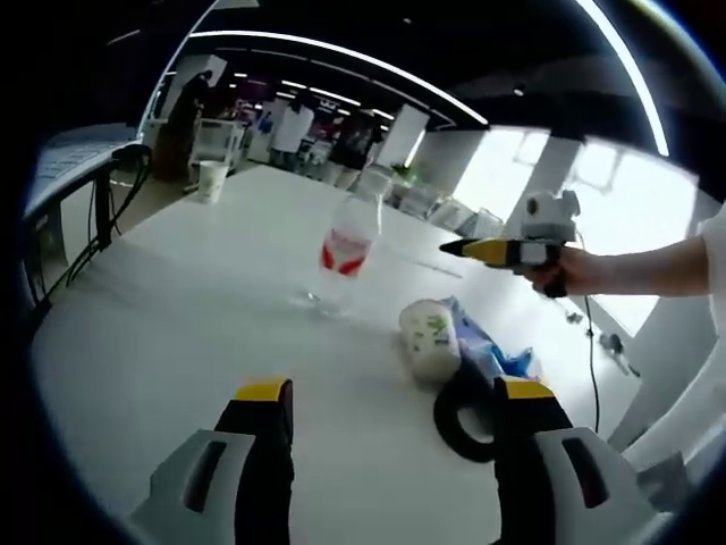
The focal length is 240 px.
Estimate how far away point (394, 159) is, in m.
5.144
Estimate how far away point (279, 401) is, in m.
0.083
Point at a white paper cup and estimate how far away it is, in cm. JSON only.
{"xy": [212, 170], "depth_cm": 36.1}
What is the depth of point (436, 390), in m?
0.256
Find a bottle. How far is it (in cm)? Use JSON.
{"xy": [354, 232], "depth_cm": 24.2}
